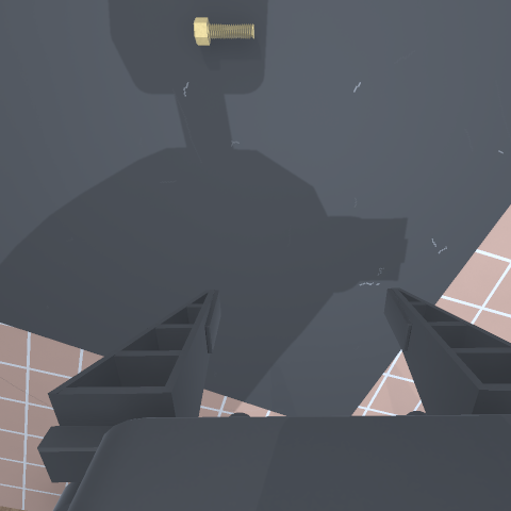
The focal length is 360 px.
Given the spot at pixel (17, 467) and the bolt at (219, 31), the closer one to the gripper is the bolt at (219, 31).
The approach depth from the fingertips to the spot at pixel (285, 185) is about 0.05 m.
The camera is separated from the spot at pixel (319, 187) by 0.17 m.
